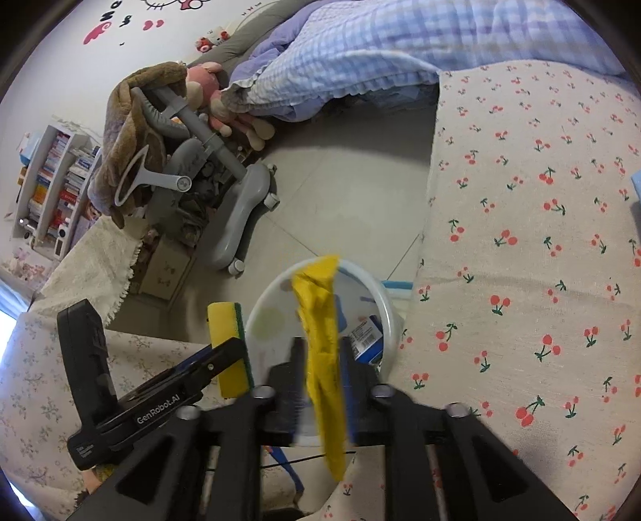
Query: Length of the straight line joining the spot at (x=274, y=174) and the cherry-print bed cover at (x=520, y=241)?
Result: Around 1229 mm.
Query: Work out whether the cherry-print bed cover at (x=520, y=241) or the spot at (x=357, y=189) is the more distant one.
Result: The spot at (x=357, y=189).
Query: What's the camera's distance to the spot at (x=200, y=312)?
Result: Around 1150 mm.
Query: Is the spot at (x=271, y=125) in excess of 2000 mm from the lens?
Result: No.
